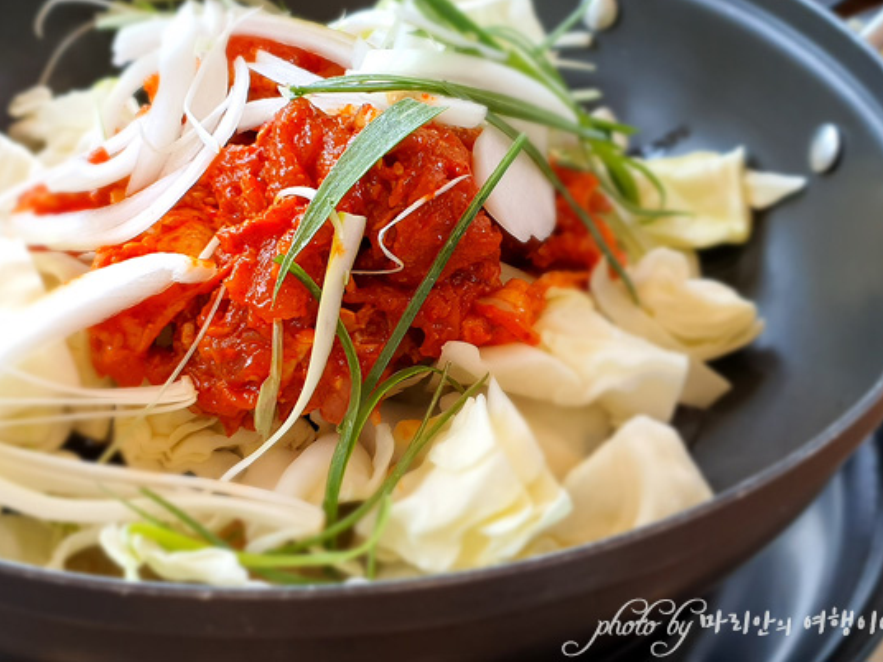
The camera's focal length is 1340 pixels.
> How long would the spicy red meat be if I held it up to a ruler (mm)?
125 mm.
> I'm wondering how far the green onion located at (x=467, y=94) is from the sliced onion located at (x=43, y=331). I need it in mm.
122 mm.
> What depth does the camera see the sliced onion located at (x=43, y=331) at (mm)?
335 mm.
